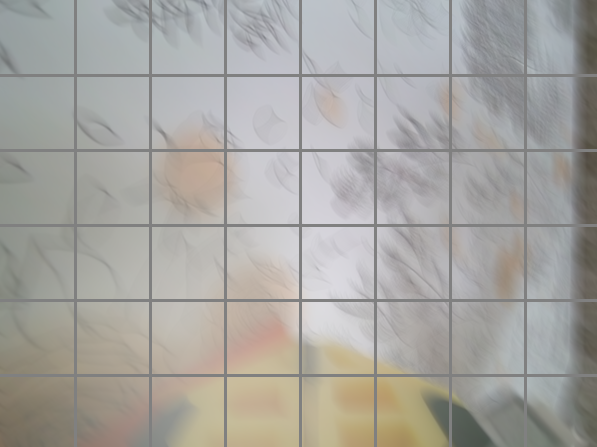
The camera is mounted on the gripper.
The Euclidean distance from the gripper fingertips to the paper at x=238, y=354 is 2.0 cm.
